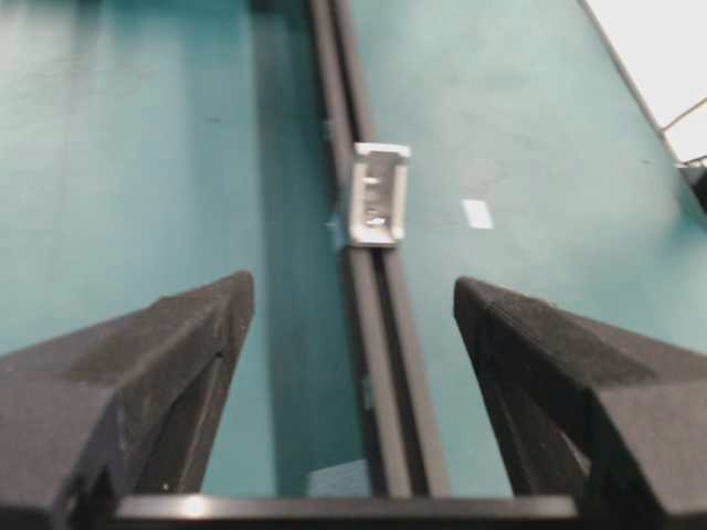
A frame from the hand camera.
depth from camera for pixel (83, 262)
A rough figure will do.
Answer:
It's roughly 0.28 m from the lens.
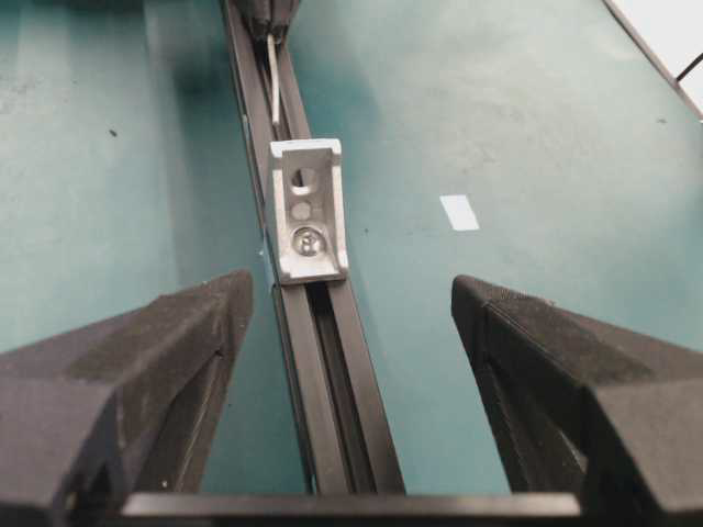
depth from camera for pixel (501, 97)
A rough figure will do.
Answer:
It's roughly 0.32 m from the lens.
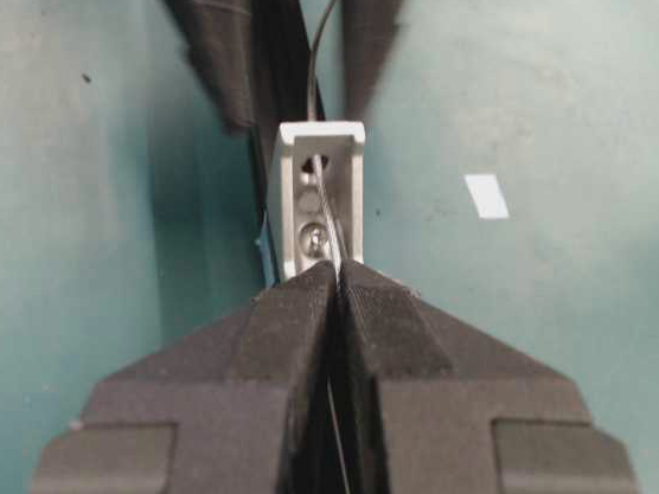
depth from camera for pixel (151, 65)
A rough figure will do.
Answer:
It's roughly 0.26 m from the lens.
